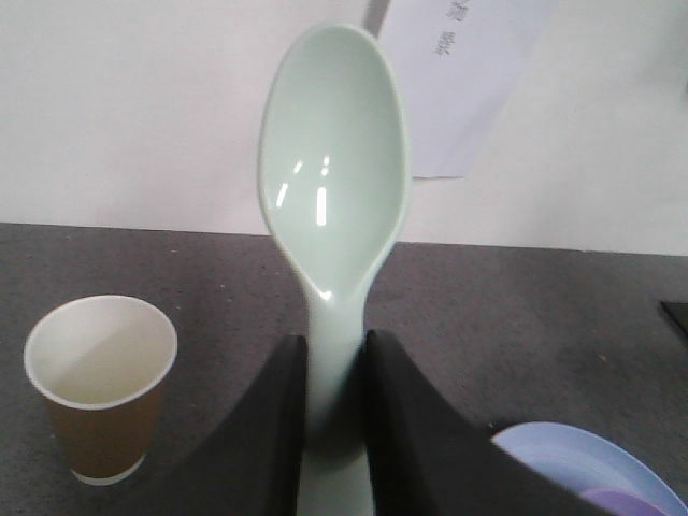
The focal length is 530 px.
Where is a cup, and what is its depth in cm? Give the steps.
Pixel: (99, 355)
Endpoints: (77, 299), (146, 450)
Size in pixels = √((146 − 77)² + (450 − 299)²) = 166 px
True size ≈ 12.0 cm
Distance from the camera = focal length × true size ÷ size in pixels = 530 × 12.0 ÷ 166 = 38.3 cm
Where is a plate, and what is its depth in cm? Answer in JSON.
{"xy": [574, 457], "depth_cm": 49.4}
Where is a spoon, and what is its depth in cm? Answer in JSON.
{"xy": [333, 167], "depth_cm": 13.0}
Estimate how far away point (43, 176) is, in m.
0.548
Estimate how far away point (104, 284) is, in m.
0.505
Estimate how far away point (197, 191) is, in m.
0.590
